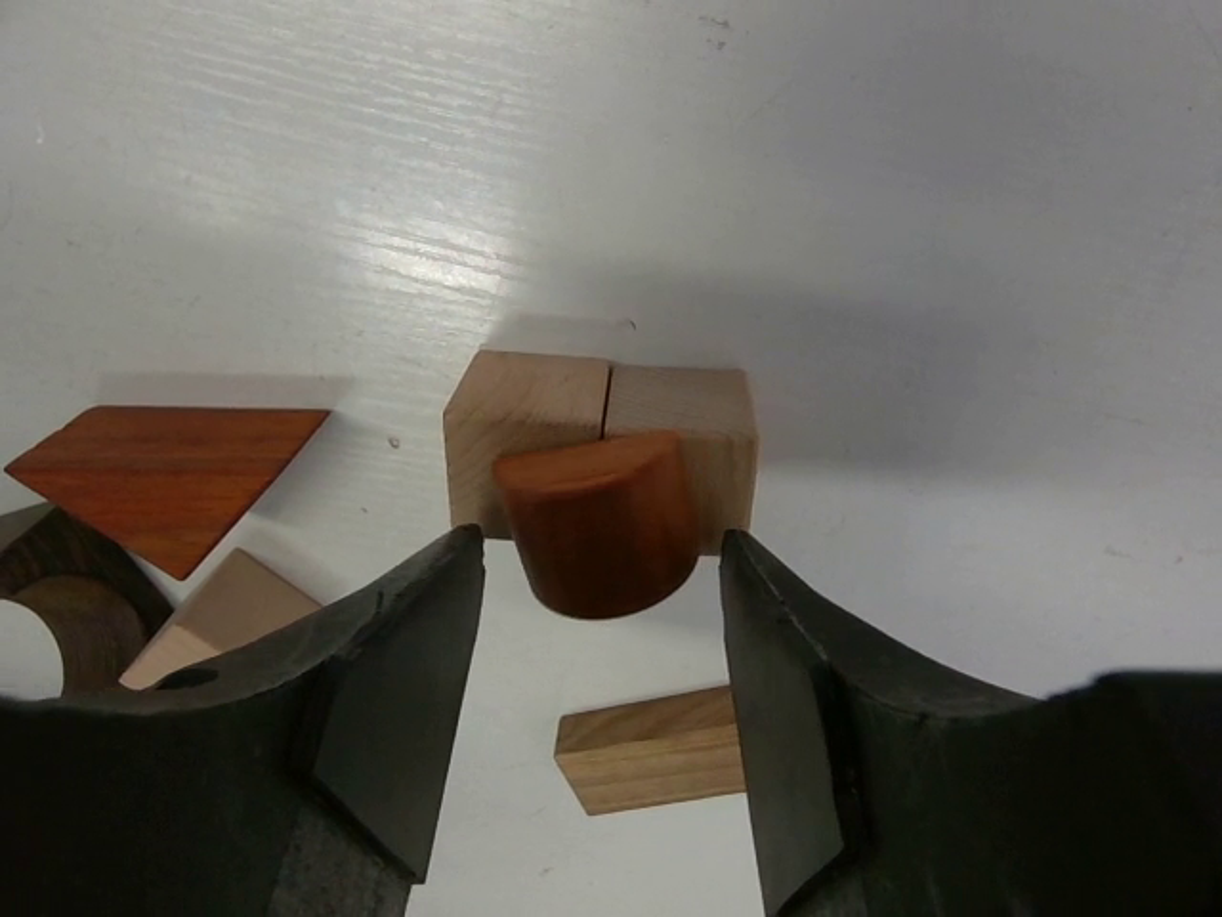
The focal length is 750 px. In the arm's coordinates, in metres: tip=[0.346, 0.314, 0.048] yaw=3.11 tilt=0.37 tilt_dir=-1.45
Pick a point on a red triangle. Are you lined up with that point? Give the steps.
Red triangle: at (163, 478)
Going straight down, the gripper lands at: (599, 547)
Error right in the image: about -0.090 m
Error up in the image: about 0.011 m
Image right, in the arm's axes = (cos(yaw), sin(yaw)) = (cos(3.11), sin(3.11)) = (-1.000, 0.032)
Image up, in the arm's axes = (-sin(yaw), cos(yaw)) = (-0.032, -1.000)
Move = error right * image right + error up * image up = -0.090 * (-1.000, 0.032) + 0.011 * (-0.032, -1.000) = (0.090, -0.014) m
Goal = tip + move = (0.346, 0.314) + (0.090, -0.014) = (0.436, 0.300) m
Distance to move = sqrt(0.090^2 + (-0.014)^2) = 0.091 m
Lined up (within 0.02 m)? 0.091 >= 0.02, so no
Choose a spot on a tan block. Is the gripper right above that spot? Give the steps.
Tan block: at (707, 405)
Going straight down, the gripper lands at: (599, 547)
Error right in the image: about 0.020 m
Error up in the image: about 0.025 m
Image right, in the arm's axes = (cos(yaw), sin(yaw)) = (cos(3.11), sin(3.11)) = (-1.000, 0.032)
Image up, in the arm's axes = (-sin(yaw), cos(yaw)) = (-0.032, -1.000)
Move = error right * image right + error up * image up = 0.020 * (-1.000, 0.032) + 0.025 * (-0.032, -1.000) = (-0.021, -0.024) m
Goal = tip + move = (0.346, 0.314) + (-0.021, -0.024) = (0.325, 0.290) m
Distance to move = sqrt((-0.021)^2 + (-0.024)^2) = 0.032 m
Lined up (within 0.02 m)? 0.032 >= 0.02, so no
